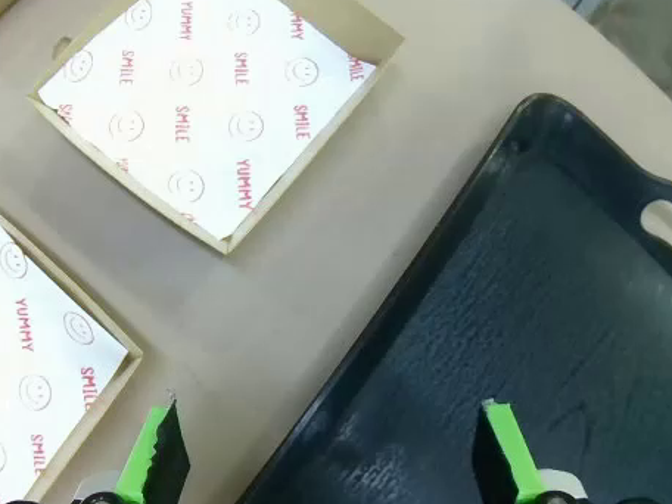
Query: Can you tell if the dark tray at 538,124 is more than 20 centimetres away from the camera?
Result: Yes
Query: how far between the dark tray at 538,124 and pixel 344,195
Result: About 12 centimetres
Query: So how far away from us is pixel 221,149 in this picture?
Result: About 26 centimetres
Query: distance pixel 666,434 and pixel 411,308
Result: About 18 centimetres
